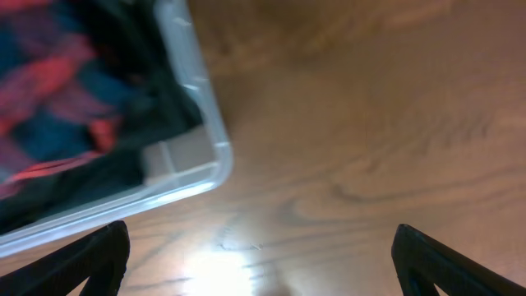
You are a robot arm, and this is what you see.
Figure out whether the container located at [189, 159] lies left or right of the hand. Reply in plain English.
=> To center on the container located at [189, 159], the arm must translate left.
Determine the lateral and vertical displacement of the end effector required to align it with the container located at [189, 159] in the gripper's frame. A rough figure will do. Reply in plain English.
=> The alignment correction needed for the container located at [189, 159] in the gripper's frame is 10 centimetres to the left and 9 centimetres down.
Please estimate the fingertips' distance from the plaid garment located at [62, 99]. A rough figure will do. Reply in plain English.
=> The gap between the jaw tips and the plaid garment located at [62, 99] is about 20 centimetres.
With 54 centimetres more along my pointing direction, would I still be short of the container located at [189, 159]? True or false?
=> False.
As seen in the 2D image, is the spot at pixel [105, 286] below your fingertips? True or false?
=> True.
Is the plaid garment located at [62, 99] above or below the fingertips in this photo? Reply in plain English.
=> In the photo, the plaid garment located at [62, 99] is above the fingertips.
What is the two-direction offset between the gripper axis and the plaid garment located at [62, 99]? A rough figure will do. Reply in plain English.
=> The alignment correction needed for the plaid garment located at [62, 99] in the gripper's frame is 15 centimetres to the left and 2 centimetres up.
